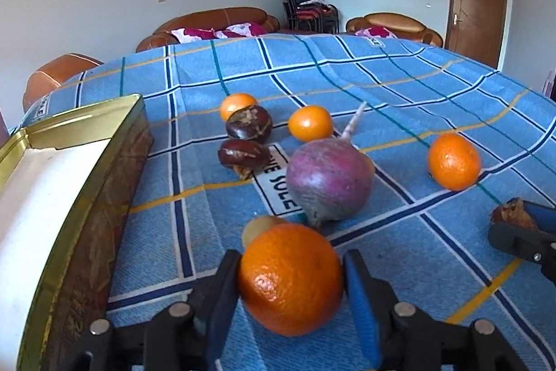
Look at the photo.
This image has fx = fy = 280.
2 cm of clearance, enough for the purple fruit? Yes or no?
no

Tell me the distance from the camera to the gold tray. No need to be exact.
~10 cm

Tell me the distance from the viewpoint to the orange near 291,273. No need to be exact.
~10 cm

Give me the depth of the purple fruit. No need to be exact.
~15 cm

